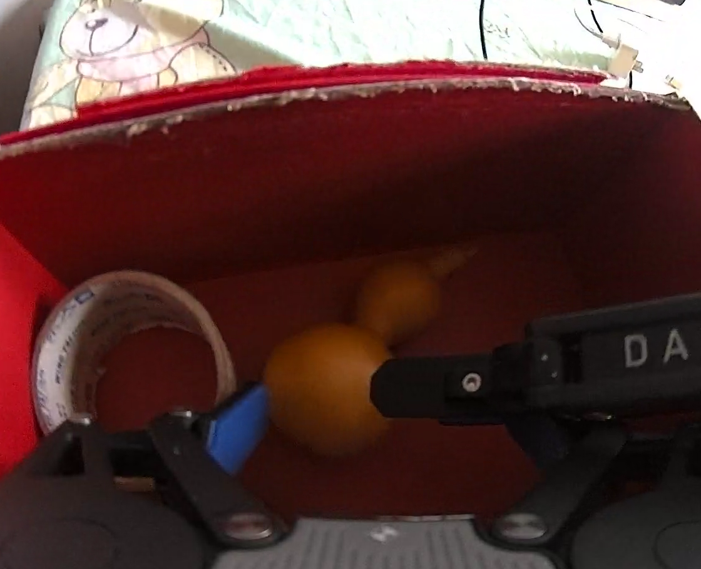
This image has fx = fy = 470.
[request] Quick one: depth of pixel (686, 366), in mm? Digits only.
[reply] 67
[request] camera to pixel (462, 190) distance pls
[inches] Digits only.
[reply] 7.7
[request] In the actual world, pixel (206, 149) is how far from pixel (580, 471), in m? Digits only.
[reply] 0.128
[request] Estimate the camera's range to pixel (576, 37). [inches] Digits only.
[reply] 14.2
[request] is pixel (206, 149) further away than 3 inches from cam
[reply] Yes.
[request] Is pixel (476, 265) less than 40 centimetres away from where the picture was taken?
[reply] Yes.
